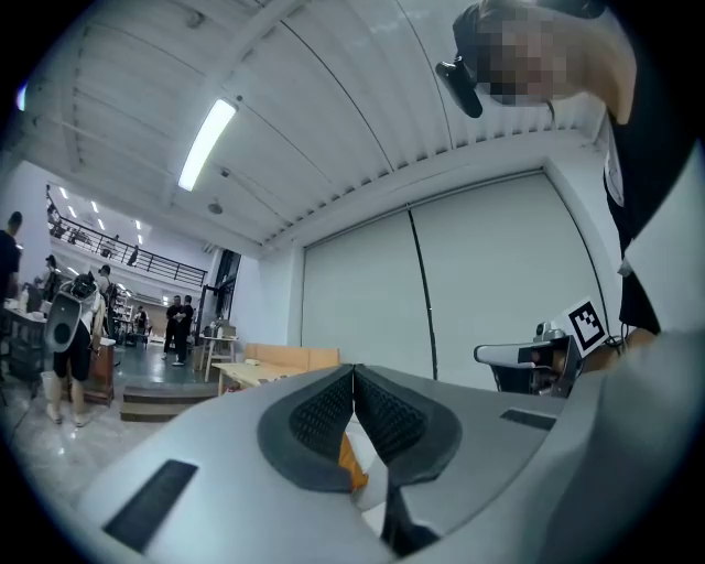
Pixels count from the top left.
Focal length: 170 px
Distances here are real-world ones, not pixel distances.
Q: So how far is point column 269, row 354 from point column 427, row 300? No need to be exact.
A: 2.2 m.
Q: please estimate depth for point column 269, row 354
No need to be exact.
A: 2.2 m.
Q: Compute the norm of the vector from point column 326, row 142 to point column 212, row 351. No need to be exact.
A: 3.4 m.
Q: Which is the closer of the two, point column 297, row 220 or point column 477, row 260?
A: Point column 477, row 260.
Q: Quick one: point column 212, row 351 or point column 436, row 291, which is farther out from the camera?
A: Point column 212, row 351.
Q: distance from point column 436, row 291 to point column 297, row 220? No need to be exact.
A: 2.3 m.
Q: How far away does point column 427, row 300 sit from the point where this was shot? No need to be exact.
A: 1.5 m.
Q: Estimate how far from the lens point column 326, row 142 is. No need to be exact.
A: 1.4 m.
